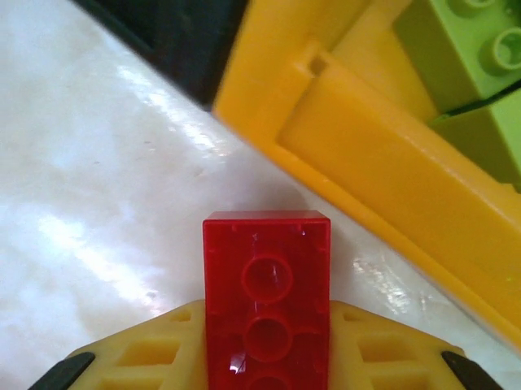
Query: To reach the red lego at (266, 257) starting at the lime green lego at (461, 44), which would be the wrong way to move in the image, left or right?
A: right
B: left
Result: A
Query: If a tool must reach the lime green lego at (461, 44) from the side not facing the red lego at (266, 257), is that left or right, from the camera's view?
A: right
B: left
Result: A
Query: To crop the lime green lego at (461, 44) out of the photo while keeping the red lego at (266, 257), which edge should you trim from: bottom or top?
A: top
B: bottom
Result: A
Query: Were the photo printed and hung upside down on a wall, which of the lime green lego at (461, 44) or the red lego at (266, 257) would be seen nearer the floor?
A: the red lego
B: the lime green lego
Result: B
